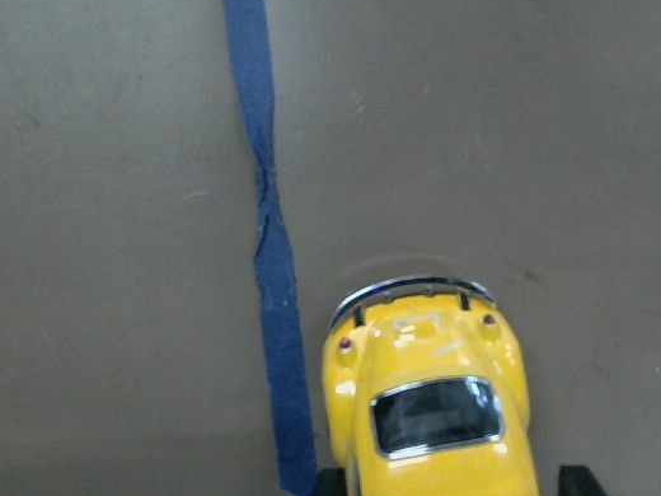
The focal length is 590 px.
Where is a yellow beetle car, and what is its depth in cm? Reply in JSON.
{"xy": [425, 374], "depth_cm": 12.3}
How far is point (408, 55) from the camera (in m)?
0.149
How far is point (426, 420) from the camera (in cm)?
11.9
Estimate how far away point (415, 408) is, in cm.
12.0
